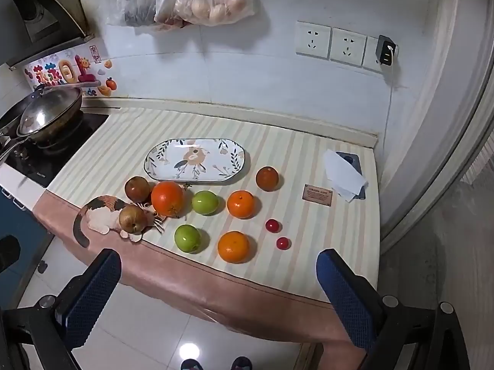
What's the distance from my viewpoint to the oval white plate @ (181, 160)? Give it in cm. 65.0
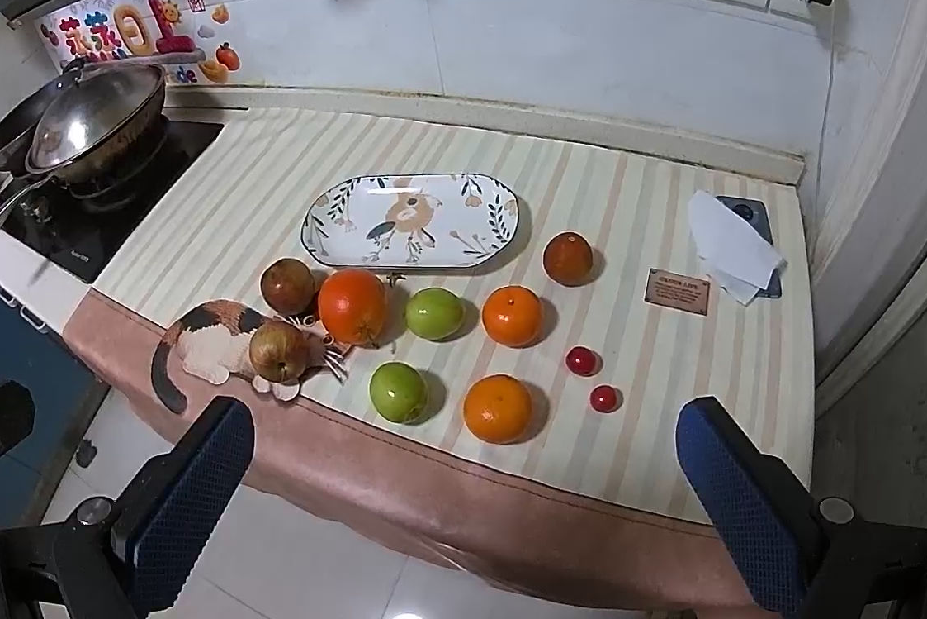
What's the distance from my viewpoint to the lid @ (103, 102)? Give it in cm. 69.1
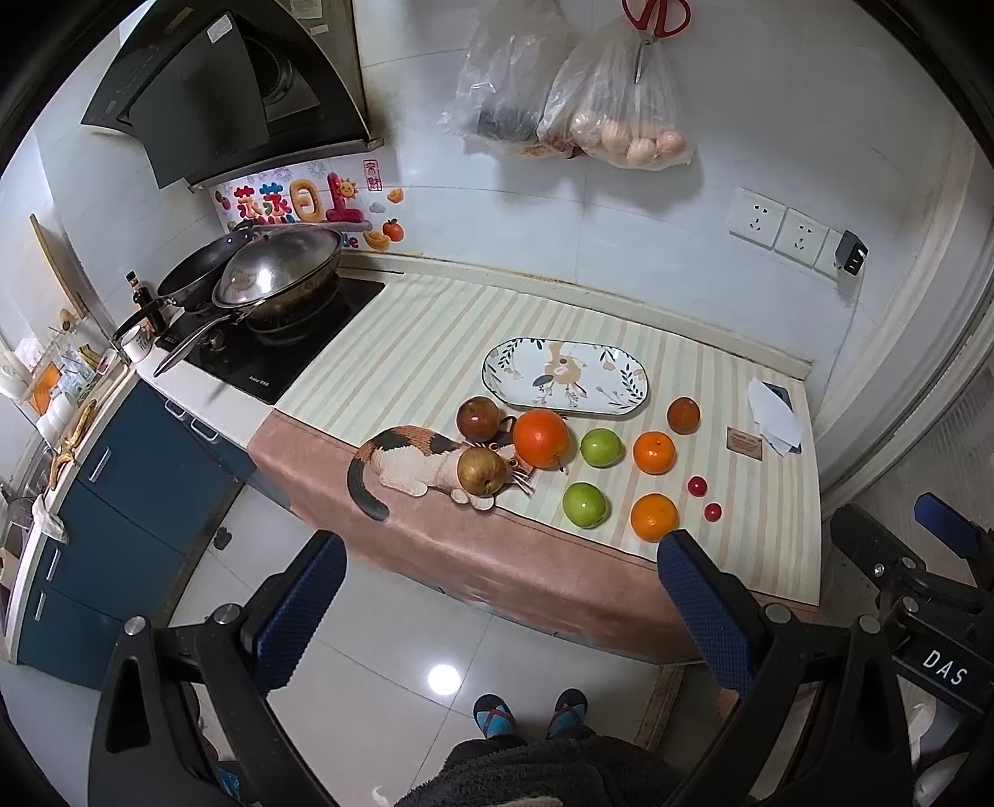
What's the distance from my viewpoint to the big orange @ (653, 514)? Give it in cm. 44.3
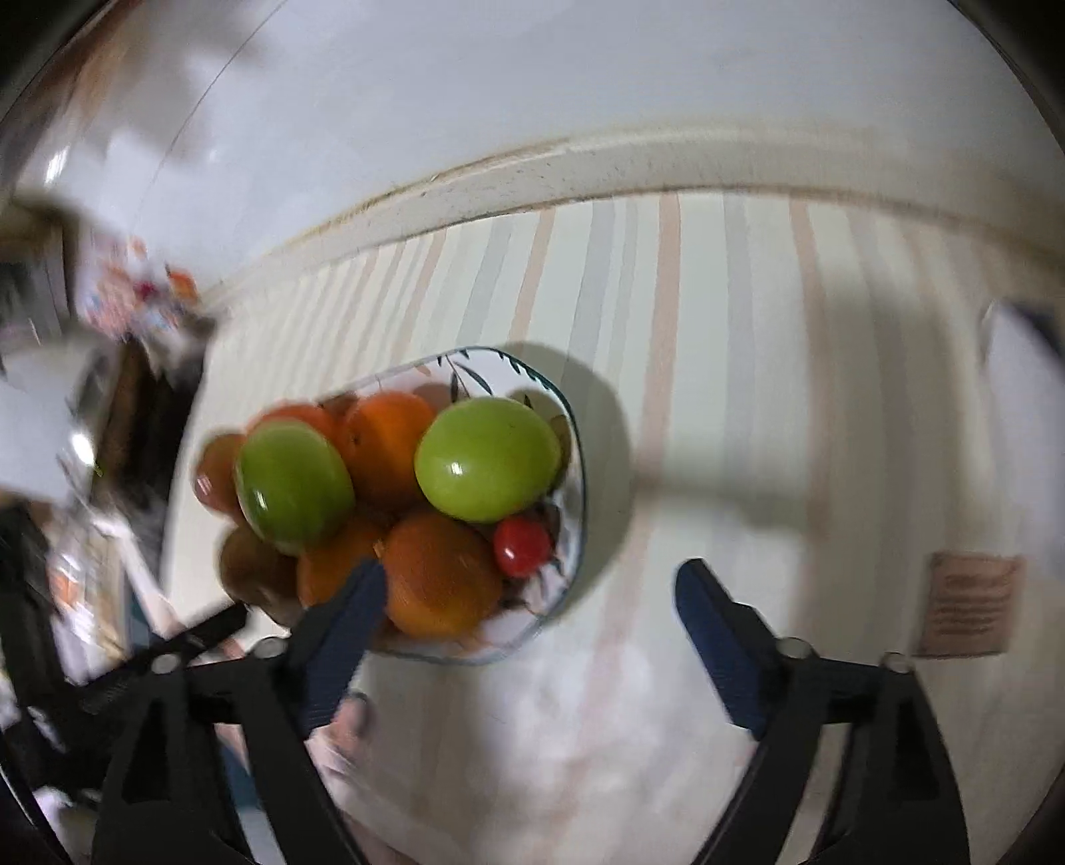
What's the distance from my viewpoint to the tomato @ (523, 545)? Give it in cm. 15.9
